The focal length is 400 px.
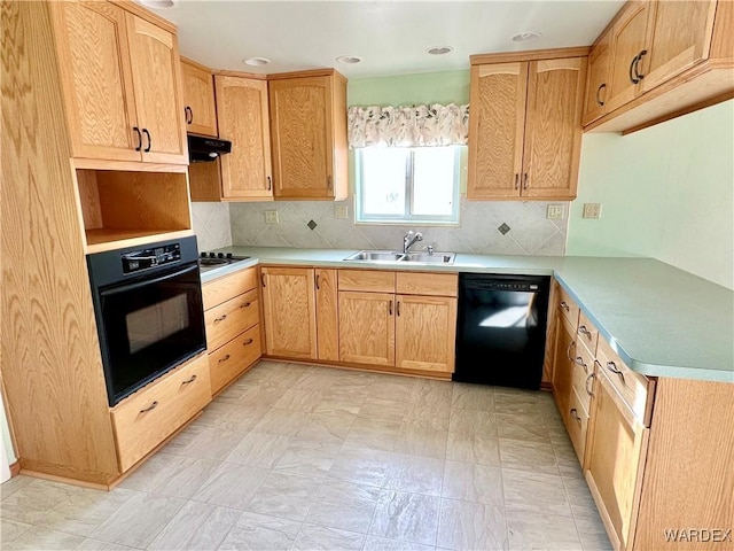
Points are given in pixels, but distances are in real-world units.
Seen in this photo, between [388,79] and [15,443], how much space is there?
3.24m

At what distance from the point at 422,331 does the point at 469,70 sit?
191 centimetres

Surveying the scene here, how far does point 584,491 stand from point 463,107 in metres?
2.50

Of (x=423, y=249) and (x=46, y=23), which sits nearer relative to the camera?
(x=46, y=23)

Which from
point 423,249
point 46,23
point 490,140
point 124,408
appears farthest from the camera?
point 423,249

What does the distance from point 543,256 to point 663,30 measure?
1.68 meters

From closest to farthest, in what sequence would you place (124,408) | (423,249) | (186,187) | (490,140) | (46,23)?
1. (46,23)
2. (124,408)
3. (186,187)
4. (490,140)
5. (423,249)

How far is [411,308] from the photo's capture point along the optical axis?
9.32 ft

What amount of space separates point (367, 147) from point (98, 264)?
83.4 inches

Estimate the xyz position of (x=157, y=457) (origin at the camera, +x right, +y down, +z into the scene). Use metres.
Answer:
(-1.11, 0.97, 2.13)

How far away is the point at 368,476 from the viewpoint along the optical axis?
198cm

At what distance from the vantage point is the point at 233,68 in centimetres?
284

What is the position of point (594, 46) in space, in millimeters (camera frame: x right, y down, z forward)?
(1359, -1365, 2391)

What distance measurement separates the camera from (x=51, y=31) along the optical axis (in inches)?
60.0

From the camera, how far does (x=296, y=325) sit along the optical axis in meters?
3.11

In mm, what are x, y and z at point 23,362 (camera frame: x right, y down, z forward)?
(-1624, 409, 1895)

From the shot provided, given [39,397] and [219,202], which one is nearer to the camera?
[39,397]

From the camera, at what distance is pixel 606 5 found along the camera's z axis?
192cm

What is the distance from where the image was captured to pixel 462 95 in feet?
9.77

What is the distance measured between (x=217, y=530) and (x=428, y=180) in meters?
2.67

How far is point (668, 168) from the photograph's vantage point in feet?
8.39

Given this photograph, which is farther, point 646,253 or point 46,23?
point 646,253

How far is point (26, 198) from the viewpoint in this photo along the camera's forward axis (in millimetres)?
1703
